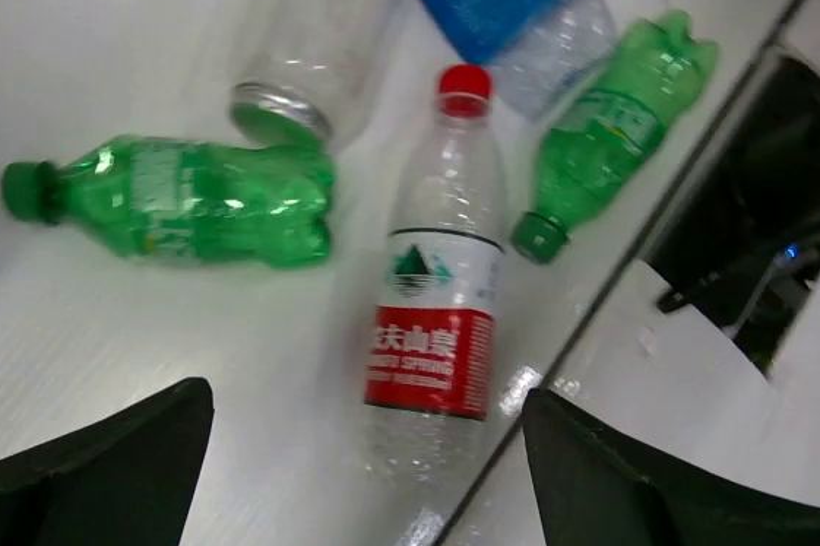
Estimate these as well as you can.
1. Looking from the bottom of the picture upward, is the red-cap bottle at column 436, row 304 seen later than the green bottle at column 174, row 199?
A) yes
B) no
B)
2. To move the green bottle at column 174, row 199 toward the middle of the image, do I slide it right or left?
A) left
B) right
B)
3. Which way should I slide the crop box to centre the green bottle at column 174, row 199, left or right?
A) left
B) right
A)
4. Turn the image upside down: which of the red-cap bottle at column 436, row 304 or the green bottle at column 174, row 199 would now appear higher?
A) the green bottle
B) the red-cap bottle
B)
